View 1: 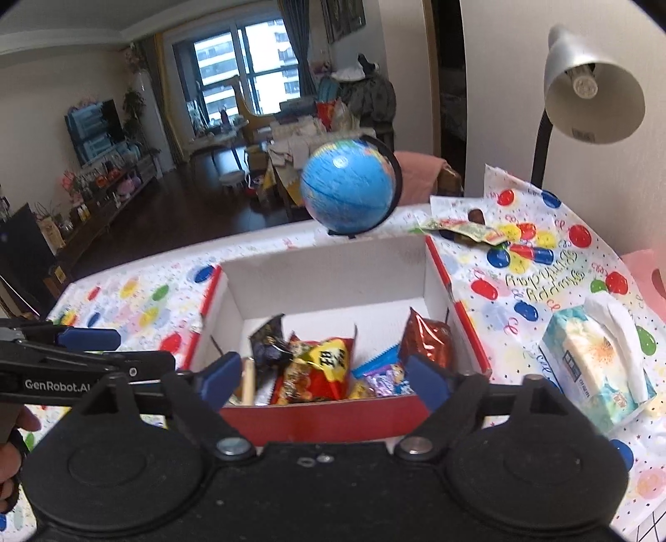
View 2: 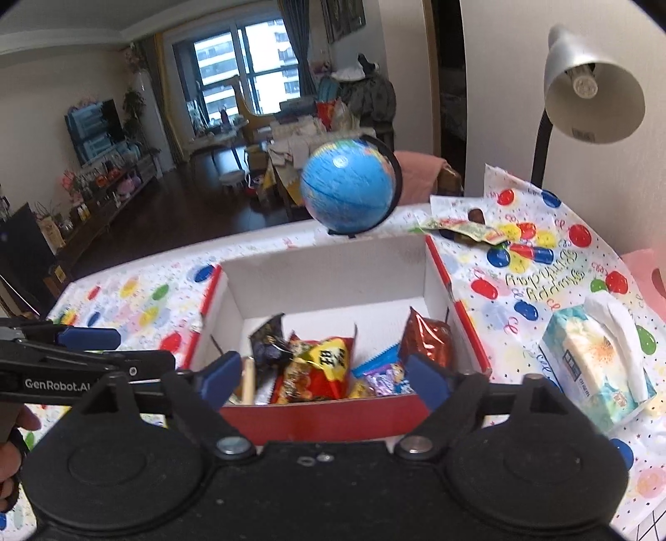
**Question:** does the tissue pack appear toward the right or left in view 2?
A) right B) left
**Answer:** A

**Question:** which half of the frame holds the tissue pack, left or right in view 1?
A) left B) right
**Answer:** B

